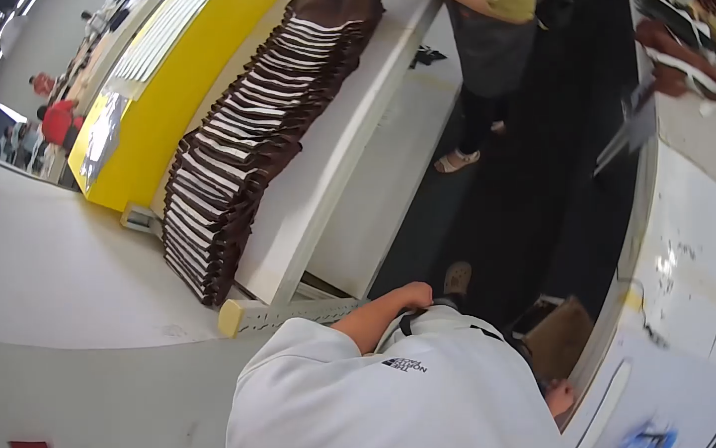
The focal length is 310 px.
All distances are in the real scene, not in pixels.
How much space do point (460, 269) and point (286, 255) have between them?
0.873 metres

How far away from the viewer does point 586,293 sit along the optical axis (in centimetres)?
135.8

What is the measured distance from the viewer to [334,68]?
2.106 feet

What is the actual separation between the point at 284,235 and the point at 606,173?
1.416m

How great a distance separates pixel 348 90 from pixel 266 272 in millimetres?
467

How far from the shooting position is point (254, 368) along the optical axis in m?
0.261

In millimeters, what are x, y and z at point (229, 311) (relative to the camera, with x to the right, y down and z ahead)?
(-254, 173, 551)

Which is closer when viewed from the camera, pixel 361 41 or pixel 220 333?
pixel 220 333

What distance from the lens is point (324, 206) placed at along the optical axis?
68.5 cm

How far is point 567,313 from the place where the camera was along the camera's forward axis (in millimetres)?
767

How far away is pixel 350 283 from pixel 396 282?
0.212 m

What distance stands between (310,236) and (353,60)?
42.6 cm

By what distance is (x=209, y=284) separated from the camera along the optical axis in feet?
2.177

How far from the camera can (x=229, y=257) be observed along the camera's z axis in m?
0.640

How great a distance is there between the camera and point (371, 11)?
64.9cm

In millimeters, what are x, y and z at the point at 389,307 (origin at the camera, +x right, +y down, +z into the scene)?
(61, 161, 578)

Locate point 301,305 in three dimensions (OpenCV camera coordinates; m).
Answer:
(-0.150, 0.215, 0.786)

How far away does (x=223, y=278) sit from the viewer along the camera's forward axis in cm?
65.2

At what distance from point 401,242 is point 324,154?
0.740m
